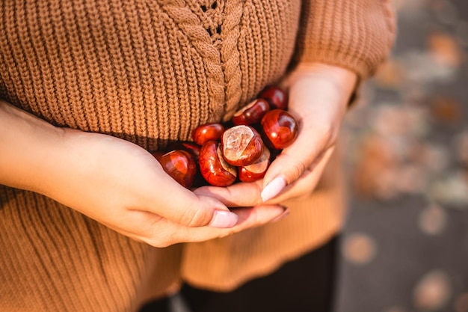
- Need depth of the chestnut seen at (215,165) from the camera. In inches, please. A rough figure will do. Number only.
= 18
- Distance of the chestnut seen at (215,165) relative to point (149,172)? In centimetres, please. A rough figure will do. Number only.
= 6
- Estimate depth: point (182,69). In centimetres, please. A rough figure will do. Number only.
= 42
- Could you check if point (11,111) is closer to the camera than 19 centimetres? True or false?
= false
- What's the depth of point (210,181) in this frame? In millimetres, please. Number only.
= 463
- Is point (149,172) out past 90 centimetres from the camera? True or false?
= false
